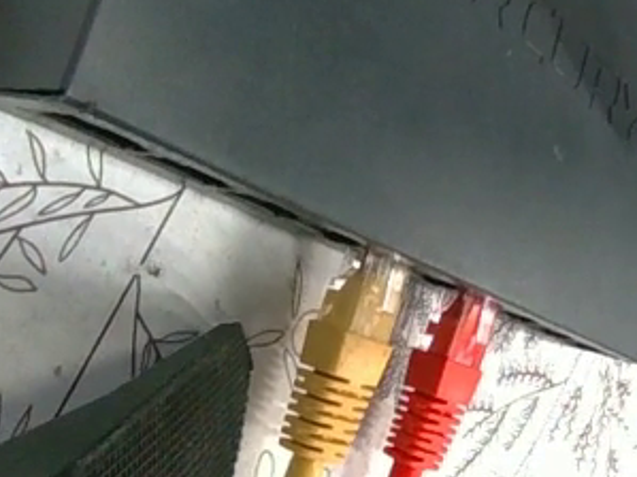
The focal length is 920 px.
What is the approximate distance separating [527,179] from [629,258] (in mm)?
47

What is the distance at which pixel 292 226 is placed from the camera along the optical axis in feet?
0.534

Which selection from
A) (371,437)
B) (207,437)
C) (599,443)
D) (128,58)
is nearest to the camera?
(128,58)

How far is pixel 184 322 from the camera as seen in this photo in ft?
0.492

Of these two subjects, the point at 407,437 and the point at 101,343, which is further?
the point at 407,437

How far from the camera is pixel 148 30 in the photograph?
0.359 ft

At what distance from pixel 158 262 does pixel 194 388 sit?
28 millimetres

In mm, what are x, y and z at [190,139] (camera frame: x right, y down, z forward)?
(-15, -12, 115)

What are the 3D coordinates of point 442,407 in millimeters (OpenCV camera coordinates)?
(24, 32, 175)

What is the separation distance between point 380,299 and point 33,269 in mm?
56

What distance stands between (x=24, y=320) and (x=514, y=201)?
0.087 m

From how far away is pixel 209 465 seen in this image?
0.129 meters

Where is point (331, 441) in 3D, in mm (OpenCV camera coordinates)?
(3, 34, 155)

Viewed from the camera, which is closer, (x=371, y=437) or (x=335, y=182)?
(x=335, y=182)

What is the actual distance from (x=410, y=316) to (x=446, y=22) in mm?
62

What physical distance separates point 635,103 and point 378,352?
8.8 centimetres

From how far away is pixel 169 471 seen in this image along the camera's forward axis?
0.113 metres

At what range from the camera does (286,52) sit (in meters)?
0.124

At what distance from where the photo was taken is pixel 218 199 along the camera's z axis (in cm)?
15.1

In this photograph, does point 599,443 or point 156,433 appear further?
point 599,443

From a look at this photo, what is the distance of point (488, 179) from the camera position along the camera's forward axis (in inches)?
6.44

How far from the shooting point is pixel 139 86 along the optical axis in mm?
110

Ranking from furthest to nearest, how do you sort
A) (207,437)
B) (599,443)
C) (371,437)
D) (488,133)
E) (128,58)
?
(599,443), (371,437), (488,133), (207,437), (128,58)
